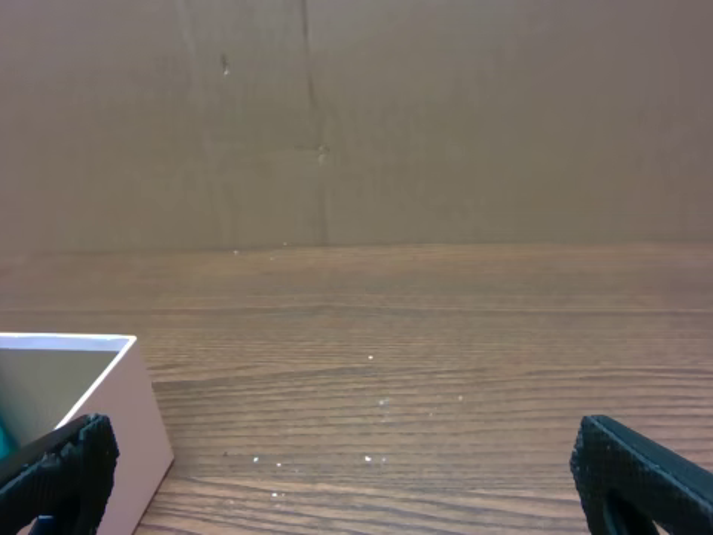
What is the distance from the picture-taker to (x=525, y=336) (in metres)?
0.43

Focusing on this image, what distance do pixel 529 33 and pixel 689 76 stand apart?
0.567ft

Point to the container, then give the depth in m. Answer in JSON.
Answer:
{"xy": [110, 394], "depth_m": 0.259}

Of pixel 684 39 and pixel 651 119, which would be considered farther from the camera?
pixel 651 119

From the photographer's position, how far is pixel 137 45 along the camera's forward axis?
0.54 m

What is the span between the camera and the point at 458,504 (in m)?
0.29

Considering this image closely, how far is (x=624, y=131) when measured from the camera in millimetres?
541

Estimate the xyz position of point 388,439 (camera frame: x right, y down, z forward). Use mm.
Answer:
(22, 120, 337)

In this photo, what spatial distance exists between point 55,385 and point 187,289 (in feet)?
0.83

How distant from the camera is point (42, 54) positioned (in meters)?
0.55

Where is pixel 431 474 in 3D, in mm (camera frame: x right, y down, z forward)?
(48, 132, 308)

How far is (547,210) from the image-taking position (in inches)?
23.23

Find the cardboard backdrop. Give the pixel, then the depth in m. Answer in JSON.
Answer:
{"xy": [462, 121], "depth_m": 0.552}

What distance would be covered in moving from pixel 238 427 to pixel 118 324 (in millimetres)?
221

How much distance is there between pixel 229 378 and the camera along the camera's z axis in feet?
1.33

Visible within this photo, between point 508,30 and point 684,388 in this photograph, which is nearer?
point 684,388

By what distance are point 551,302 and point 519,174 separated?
0.559 feet

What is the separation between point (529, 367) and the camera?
396mm
